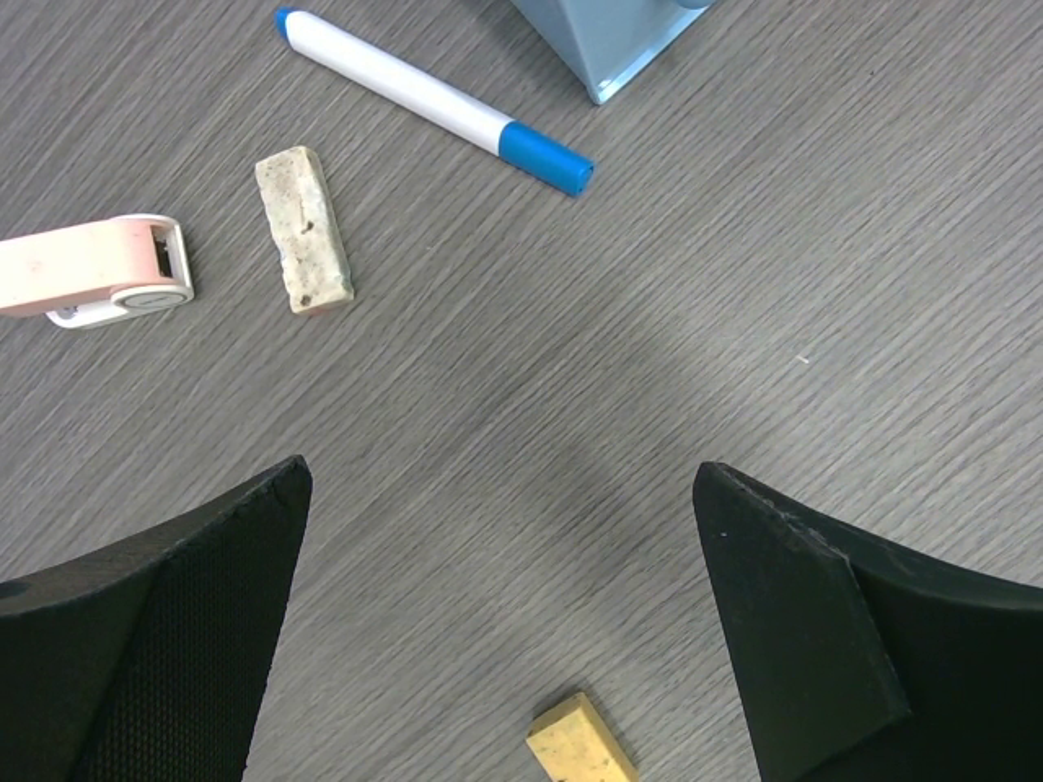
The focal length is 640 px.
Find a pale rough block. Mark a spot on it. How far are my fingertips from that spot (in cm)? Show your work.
Where the fingertips would meet: pixel (508, 473), depth ≈ 14.9 cm
Pale rough block: pixel (316, 276), depth ≈ 21.2 cm
Forward = object depth − fingertip depth = 21.2 − 14.9 = 6.3 cm
Right of the fingertips ≈ -6.5 cm
Down from the fingertips ≈ -5.8 cm
Distance = √(forward² + right² + down²) = √(6.3² + (-6.5)² + (-5.8)²) = 10.8 cm
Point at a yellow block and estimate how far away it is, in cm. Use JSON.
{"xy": [571, 740], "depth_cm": 19.8}
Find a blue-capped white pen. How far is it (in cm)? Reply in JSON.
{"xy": [310, 36], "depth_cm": 21.4}
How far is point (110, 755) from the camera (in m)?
0.075
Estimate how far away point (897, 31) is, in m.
0.188
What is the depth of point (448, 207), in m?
0.215
